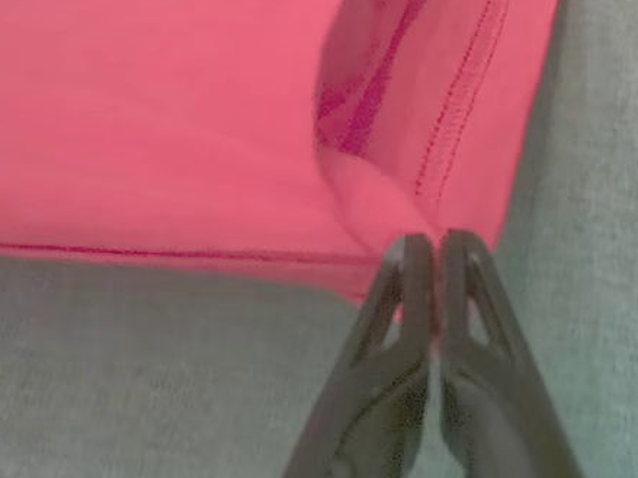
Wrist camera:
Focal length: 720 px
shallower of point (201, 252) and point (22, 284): point (201, 252)
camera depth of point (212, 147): 17.0 cm
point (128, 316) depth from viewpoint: 18.2 cm
